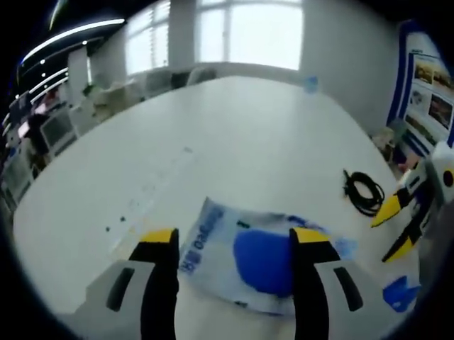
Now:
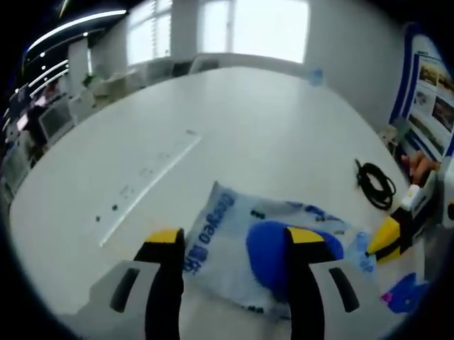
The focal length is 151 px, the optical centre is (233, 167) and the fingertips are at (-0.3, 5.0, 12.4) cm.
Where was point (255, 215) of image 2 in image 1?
[241, 225]
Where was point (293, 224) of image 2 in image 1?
[276, 232]
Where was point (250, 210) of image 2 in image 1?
[236, 221]
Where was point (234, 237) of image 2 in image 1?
[223, 244]
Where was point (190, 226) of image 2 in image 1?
[185, 235]
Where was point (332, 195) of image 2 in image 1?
[318, 205]
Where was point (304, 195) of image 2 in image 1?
[291, 206]
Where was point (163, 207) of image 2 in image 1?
[164, 218]
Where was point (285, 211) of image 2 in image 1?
[268, 221]
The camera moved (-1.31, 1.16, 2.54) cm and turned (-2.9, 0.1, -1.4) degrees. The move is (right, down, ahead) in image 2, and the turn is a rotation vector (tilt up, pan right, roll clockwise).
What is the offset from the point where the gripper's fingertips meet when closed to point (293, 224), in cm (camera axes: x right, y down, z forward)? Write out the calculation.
Same point in image 1: (276, 232)
Lens distortion: significant, but it mostly cancels in the depth
Corrected for the turn = (276, 232) rotated by (2.9, -0.1, 1.4) degrees = (273, 224)
Shift in x = 273 − 293 = -20 px
Pixels from centre = 273 − 233 = 40 px
Depth = (focal length × move right − pixels from centre × move ahead) / shift = (151 × (-1.31) − 40 × 2.54) / (-20) = (-197.81 − 101.6) / (-20) = -299.41 / (-20) = 15.0 cm
Right of the camera ≈ 6.7 cm
Down from the camera ≈ 6.4 cm
From the fingertips = (right, down, depth) − fingertips = (6.7, 6.4, 15.0) − (-0.3, 5.0, 12.4) = (7.0, 1.4, 2.6) cm
Between the fingers? no
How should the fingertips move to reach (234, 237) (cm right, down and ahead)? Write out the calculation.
Same point in image 1: (223, 244)
Lens distortion: small
Corrected for the turn = (223, 244) rotated by (2.9, -0.1, 1.4) degrees = (221, 234)
Shift in x = 221 − 234 = -13 px
Pixels from centre = 221 − 233 = -12 px
Depth = (focal length × move right − pixels from centre × move ahead) / shift = (151 × (-1.31) − (-12) × 2.54) / (-13) = (-197.81 − (-30.48)) / (-13) = -167.33 / (-13) = 12.9 cm
Right of the camera ≈ 0.1 cm
Down from the camera ≈ 6.5 cm
From the fingertips = (right, down, depth) − fingertips = (0.1, 6.5, 12.9) − (-0.3, 5.0, 12.4) = (0.4, 1.5, 0.5) cm
Between the fingers? maybe
